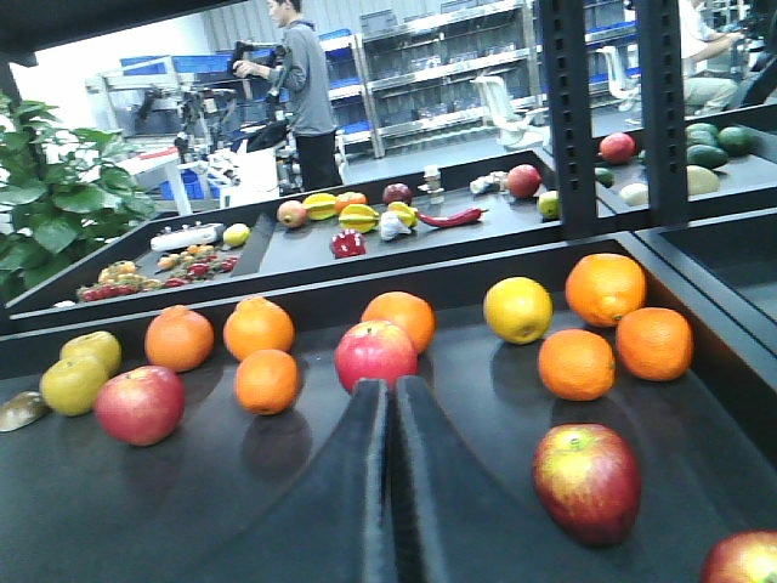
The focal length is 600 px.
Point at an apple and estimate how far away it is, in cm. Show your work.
Pixel: (584, 470)
Endpoints: (586, 424), (586, 544)
Size in pixels = 544 - 424 = 120 px
Actual size ≈ 8.4 cm
Distance = focal length · actual size / size in pixels = 600 · 8.4 / 120 = 42.0 cm
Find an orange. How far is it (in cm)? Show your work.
Pixel: (653, 337)
Endpoints: (654, 307), (654, 380)
Size in pixels = 380 - 307 = 73 px
Actual size ≈ 7.5 cm
Distance = focal length · actual size / size in pixels = 600 · 7.5 / 73 = 61.6 cm
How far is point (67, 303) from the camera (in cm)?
129.4
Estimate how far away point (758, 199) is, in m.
0.924
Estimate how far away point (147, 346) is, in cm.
89.3
